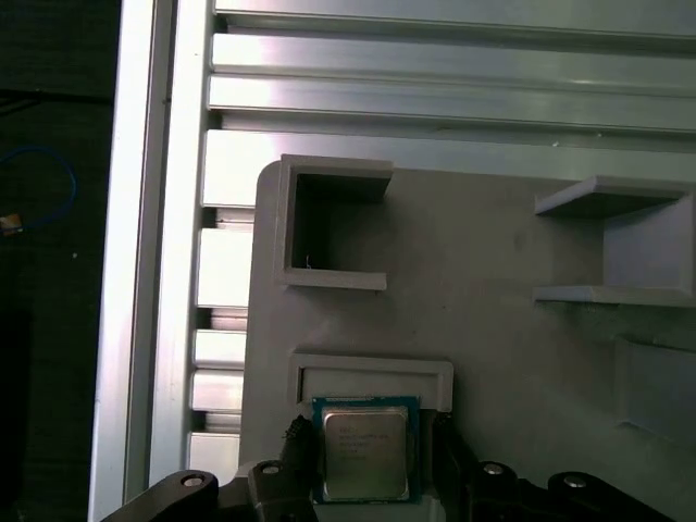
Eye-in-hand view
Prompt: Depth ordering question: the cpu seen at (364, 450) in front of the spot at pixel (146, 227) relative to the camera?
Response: Yes.

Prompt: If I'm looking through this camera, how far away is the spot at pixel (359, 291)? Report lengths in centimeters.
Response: Around 16.5 centimeters.

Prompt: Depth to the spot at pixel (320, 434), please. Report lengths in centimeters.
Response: 14.7 centimeters from the camera.

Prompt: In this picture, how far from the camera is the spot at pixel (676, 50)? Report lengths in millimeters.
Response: Looks like 181 millimeters.

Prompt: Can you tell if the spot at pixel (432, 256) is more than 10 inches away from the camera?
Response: No.

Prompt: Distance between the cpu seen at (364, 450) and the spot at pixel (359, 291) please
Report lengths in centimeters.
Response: About 5.6 centimeters.

